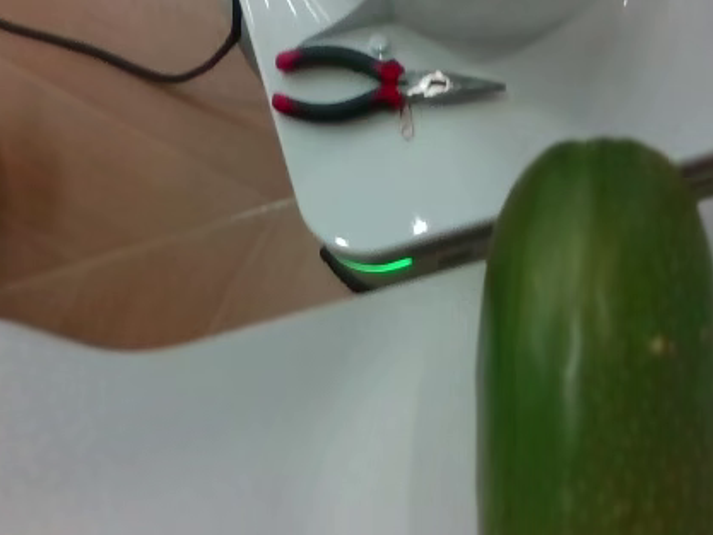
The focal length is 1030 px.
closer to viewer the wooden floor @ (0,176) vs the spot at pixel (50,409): the spot at pixel (50,409)
